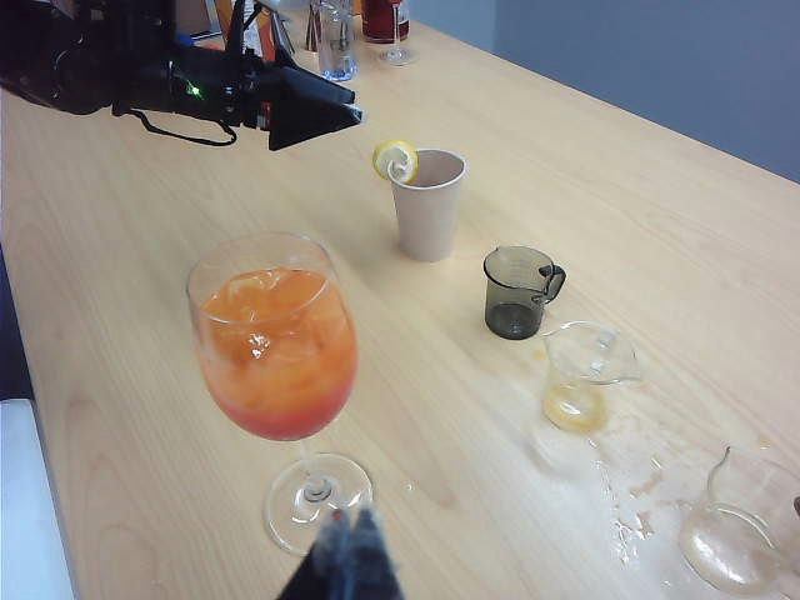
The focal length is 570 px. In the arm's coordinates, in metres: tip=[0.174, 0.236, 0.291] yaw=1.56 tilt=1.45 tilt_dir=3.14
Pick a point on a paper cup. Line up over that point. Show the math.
Paper cup: pixel (426, 203)
Where the gripper would land: below the picture
Error right in the picture ≈ 0.016 m
Error up in the picture ≈ 0.411 m
Picture right, in the arm's axes = (cos(yaw), sin(yaw)) = (cos(1.56), sin(1.56)) = (0.011, 1.000)
Picture up, in the arm's axes = (-sin(yaw), cos(yaw)) = (-1.000, 0.011)
Move = error right × picture right + error up × picture up = 0.016 × (0.011, 1.000) + 0.411 × (-1.000, 0.011) = (-0.411, 0.021) m
Goal = tip + move = (0.174, 0.236) + (-0.411, 0.021) = (-0.237, 0.257) m
Length of the move = √((-0.411)² + 0.021²) = 0.412 m
Lined up before moving (within 0.02 m)? 0.412 ≥ 0.02, so no
